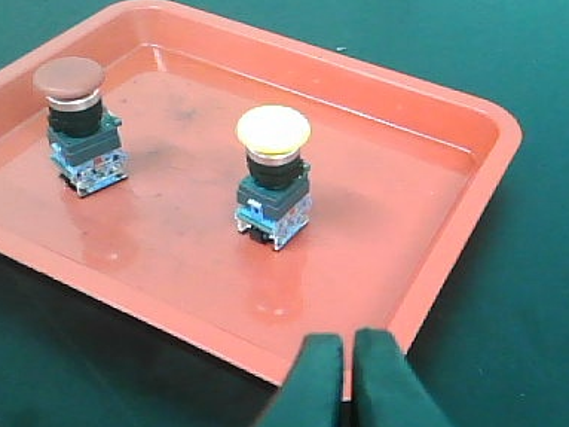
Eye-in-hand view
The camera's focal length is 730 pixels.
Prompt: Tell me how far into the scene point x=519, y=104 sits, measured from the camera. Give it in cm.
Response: 54.4 cm.

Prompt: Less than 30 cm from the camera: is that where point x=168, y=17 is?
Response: No.

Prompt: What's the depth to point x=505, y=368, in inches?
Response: 14.7 in.

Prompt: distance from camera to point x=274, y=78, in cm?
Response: 55.1 cm.

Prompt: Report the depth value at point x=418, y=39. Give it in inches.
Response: 24.2 in.

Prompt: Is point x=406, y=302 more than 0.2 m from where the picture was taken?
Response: Yes.

